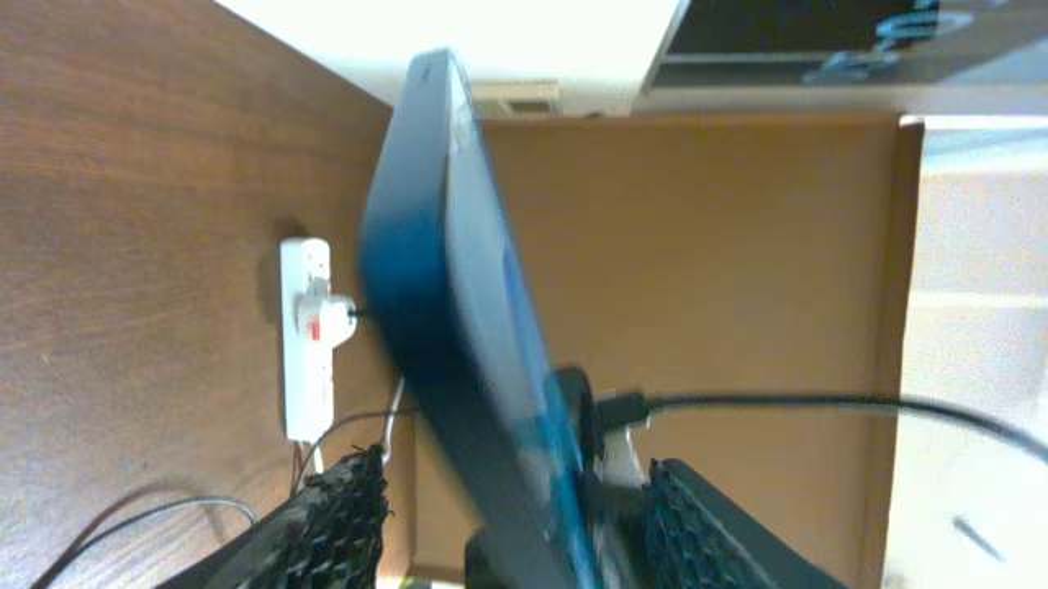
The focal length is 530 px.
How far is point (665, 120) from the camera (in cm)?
85.8
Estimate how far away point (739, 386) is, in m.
0.873
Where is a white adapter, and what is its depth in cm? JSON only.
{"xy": [318, 319], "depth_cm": 51.3}
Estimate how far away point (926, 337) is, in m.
1.960
